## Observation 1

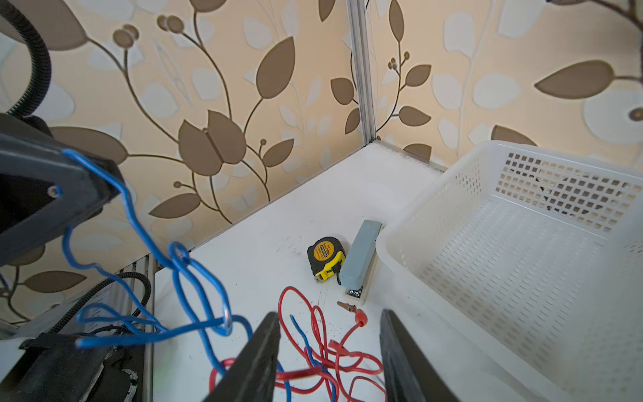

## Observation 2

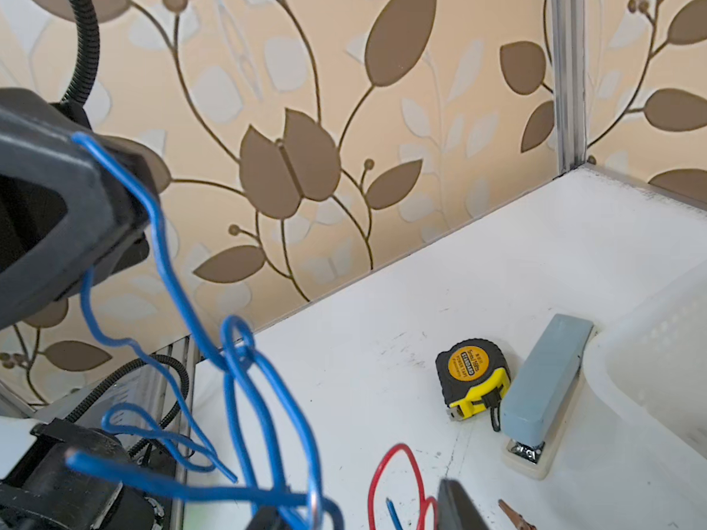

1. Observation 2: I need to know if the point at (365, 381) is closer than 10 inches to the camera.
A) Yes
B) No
B
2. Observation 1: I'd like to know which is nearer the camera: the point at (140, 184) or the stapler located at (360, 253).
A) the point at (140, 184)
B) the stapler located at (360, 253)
B
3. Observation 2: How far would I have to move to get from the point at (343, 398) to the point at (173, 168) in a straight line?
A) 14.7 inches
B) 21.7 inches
A
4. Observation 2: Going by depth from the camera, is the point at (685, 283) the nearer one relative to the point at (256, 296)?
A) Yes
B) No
A
